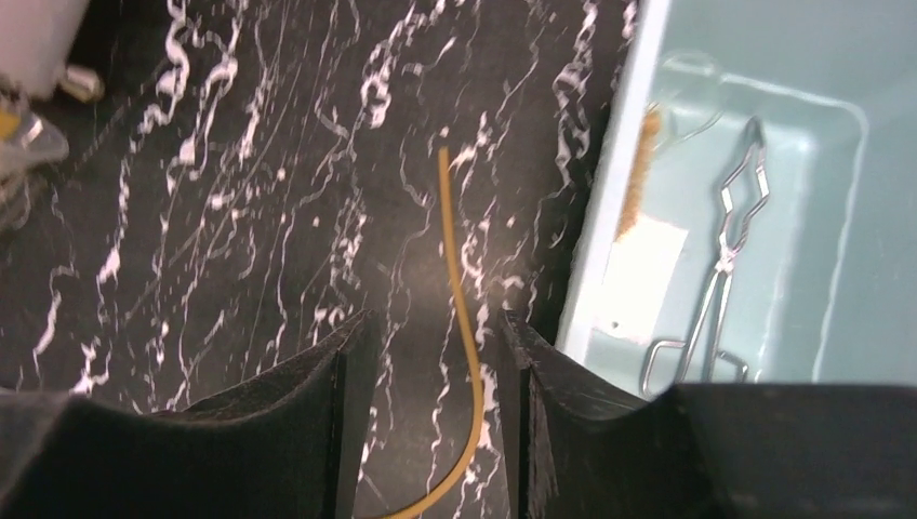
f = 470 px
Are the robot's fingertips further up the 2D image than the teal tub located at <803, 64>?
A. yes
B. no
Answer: B
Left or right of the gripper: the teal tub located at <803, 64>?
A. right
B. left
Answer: A
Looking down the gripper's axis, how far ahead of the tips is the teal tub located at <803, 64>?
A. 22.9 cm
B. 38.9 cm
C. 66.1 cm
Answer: A
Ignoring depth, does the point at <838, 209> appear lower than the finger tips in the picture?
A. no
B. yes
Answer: A
